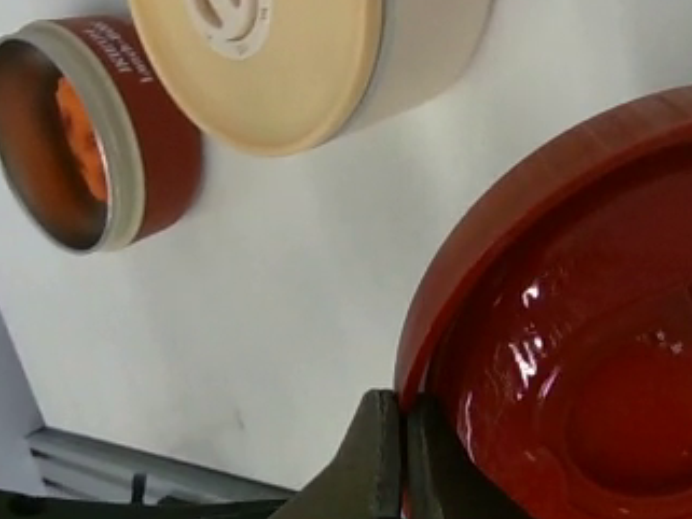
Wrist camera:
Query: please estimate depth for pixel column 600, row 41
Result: 10.6 in
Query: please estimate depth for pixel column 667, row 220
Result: 5.3 in
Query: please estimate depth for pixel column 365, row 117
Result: 10.7 in
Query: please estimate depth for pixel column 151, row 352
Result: 21.4 in
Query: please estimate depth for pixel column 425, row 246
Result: 13.8 in
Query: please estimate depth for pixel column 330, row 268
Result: 15.6 in
